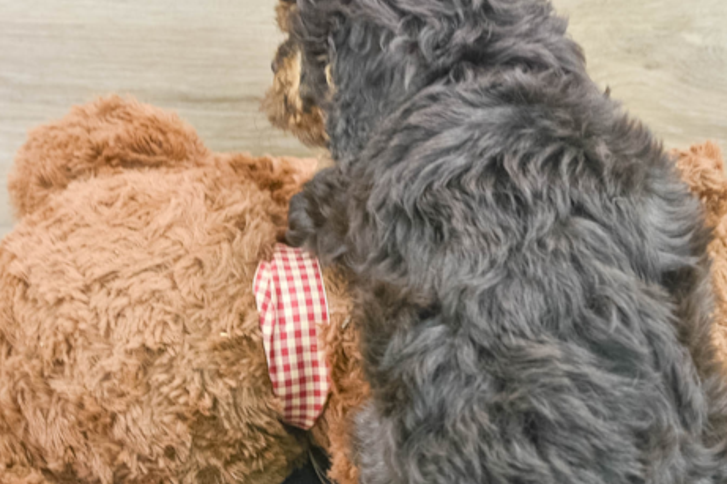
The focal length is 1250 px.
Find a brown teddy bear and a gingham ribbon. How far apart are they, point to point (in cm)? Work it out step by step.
Brown teddy bear: pixel (219, 439), depth: about 49.8 cm
Gingham ribbon: pixel (294, 331), depth: about 48.2 cm
Difference across the image: about 5.4 cm
Depth difference = 49.8 - 48.2 = 1.6 cm
Straight-line distance = sqrt(difference across the image^2 + depth difference^2) = sqrt(5.4^2 + 1.6^2) = 5.6 cm
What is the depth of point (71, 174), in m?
0.53
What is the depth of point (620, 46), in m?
0.60
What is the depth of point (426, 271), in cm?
42.3
